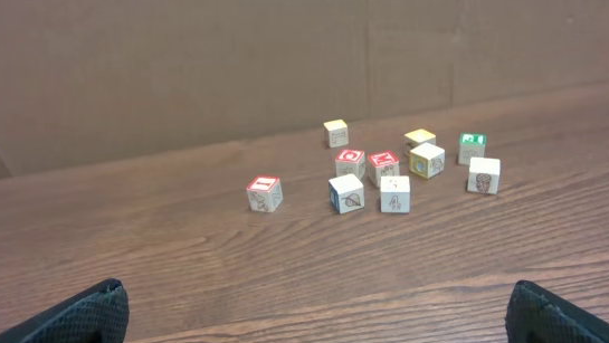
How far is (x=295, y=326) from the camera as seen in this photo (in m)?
0.284

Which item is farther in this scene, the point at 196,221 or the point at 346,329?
the point at 196,221

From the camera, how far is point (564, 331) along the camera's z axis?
0.068m

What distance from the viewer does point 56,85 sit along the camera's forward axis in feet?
1.901

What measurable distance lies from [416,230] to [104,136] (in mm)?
537

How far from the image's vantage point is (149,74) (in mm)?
579

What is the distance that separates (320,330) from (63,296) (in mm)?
253

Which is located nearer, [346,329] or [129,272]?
[346,329]

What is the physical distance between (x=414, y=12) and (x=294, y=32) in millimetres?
188

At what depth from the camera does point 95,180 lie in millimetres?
562

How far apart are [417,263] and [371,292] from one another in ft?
0.177

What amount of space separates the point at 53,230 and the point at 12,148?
28.4cm

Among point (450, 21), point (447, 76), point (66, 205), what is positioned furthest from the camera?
point (447, 76)

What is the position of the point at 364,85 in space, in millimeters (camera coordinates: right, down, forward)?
(101, -144, 606)

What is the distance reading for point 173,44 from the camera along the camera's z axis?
55.9cm

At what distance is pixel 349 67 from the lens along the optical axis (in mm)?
590

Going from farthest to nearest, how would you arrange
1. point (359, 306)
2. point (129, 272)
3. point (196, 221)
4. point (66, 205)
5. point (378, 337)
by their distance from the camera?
point (66, 205)
point (196, 221)
point (129, 272)
point (359, 306)
point (378, 337)

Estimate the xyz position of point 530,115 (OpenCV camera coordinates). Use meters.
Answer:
(0.353, -0.087, 0.556)

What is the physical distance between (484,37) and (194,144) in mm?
518

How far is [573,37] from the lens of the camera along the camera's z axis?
1.947 feet

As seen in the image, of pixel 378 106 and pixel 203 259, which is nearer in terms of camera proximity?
pixel 203 259

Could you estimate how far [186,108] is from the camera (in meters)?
0.609

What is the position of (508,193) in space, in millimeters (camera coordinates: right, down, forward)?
(226, 25, 393)
